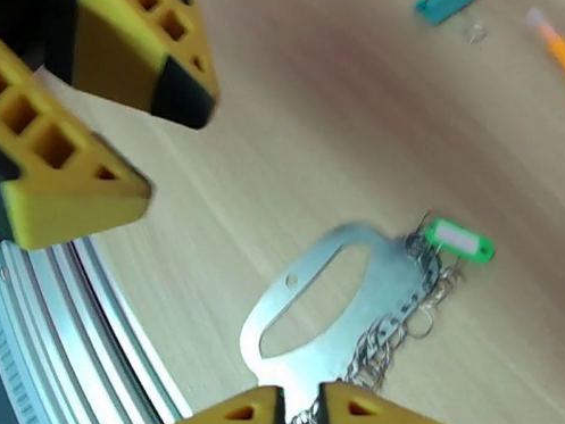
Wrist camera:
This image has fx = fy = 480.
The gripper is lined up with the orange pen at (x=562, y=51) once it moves 20.3 centimetres to the right and 1.8 centimetres up.
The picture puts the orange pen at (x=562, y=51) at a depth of 31.7 centimetres.
